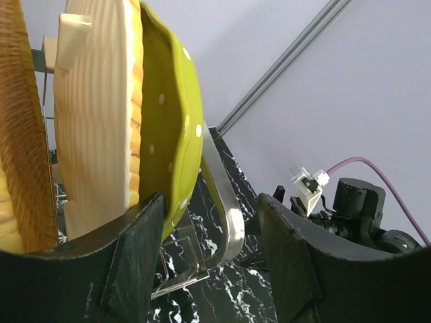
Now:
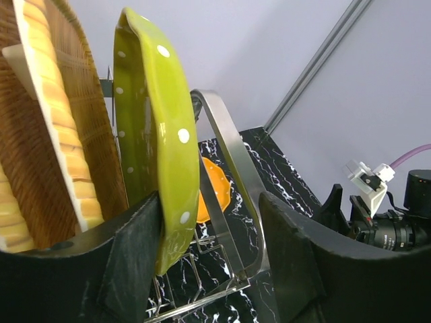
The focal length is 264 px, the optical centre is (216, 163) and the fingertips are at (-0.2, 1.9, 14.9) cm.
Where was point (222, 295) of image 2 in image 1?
[181, 286]
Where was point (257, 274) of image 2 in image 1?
[216, 266]
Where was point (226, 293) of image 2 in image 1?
[185, 283]
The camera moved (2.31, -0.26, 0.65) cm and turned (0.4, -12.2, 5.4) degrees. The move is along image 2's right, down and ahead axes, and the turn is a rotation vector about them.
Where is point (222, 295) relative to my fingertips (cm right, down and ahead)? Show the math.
Same point in image 1: (181, 286)
Lens distortion: small
With the camera's turn undone = (181, 286) rotated by (-0.4, 12.2, -5.4) degrees = (249, 288)
Parallax in x = 249 − 222 = 27 px
Pixels from centre = 249 − 216 = 33 px
Depth = (focal length × move right − pixels from centre × move ahead) ÷ parallax = (264 × 2.31 − 33 × 0.65) ÷ 27 = (609.84 − 21.45) ÷ 27 = 588.39 ÷ 27 = 21.8 cm
Right of the camera = (x − centre x) × depth ÷ focal length = (222 − 216) × 21.8 ÷ 264 = 0.5 cm
Down from the camera = (y − centre y) × depth ÷ focal length = (295 − 163) × 21.8 ÷ 264 = 10.9 cm
Offset = (right, down, depth) − fingertips = (0.5, 10.9, 21.8) − (-0.2, 1.9, 14.9) = (0.7, 9.0, 6.9) cm
Would closing now pinch that exact spot? no
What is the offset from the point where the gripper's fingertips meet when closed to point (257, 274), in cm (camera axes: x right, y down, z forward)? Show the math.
Same point in image 1: (216, 266)
Lens distortion: small
With the camera's turn undone = (216, 266) rotated by (-0.4, 12.2, -5.4) degrees = (283, 268)
Parallax in x = 283 − 257 = 26 px
Pixels from centre = 283 − 216 = 67 px
Depth = (focal length × move right − pixels from centre × move ahead) ÷ parallax = (264 × 2.31 − 67 × 0.65) ÷ 26 = (609.84 − 43.55) ÷ 26 = 566.29 ÷ 26 = 21.8 cm
Right of the camera = (x − centre x) × depth ÷ focal length = (257 − 216) × 21.8 ÷ 264 = 3.4 cm
Down from the camera = (y − centre y) × depth ÷ focal length = (274 − 163) × 21.8 ÷ 264 = 9.2 cm
Offset = (right, down, depth) − fingertips = (3.4, 9.2, 21.8) − (-0.2, 1.9, 14.9) = (3.6, 7.3, 6.9) cm
Would closing now pinch that exact spot? no
